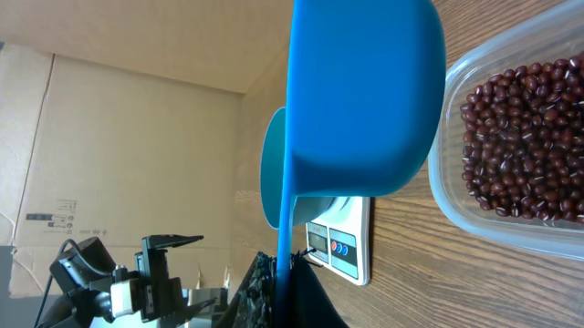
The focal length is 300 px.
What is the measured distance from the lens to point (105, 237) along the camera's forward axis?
1.007 metres

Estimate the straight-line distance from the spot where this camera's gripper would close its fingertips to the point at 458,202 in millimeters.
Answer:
144

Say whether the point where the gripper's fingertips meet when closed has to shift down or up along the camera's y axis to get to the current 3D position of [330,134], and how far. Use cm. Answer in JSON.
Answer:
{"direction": "up", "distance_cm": 4.3}

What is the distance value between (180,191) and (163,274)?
0.693m

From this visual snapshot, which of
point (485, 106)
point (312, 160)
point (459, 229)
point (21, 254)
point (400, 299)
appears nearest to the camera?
point (312, 160)

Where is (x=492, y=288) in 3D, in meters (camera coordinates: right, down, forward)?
(0.157, 0.098, 0.227)

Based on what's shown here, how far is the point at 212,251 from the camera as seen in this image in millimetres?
1156

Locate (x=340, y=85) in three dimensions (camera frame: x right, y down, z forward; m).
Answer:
(0.015, -0.023, 0.089)

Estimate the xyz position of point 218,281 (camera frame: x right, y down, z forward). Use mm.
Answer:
(-278, 465, 1157)

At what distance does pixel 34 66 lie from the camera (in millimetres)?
937

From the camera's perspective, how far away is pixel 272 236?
0.722 metres

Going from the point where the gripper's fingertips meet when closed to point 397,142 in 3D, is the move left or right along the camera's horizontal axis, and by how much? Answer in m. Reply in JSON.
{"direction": "right", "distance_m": 0.033}

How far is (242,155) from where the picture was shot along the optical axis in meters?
1.133

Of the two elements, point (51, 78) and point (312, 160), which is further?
point (51, 78)

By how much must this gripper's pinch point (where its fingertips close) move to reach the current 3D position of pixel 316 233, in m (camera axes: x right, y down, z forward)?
(0.042, 0.076, 0.367)

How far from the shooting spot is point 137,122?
3.496ft

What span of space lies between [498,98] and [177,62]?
34.51 inches

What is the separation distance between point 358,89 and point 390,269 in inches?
11.70

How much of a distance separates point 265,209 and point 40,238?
0.922m

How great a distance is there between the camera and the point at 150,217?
3.518 ft

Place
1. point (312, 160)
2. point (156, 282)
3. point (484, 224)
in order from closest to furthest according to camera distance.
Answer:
1. point (312, 160)
2. point (484, 224)
3. point (156, 282)

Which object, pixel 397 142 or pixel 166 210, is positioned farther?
pixel 166 210

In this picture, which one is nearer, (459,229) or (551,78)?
(551,78)

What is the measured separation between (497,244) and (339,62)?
0.222 m

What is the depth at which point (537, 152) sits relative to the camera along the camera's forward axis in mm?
172

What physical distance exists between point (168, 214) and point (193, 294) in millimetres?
321

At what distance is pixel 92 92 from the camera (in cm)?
100.5
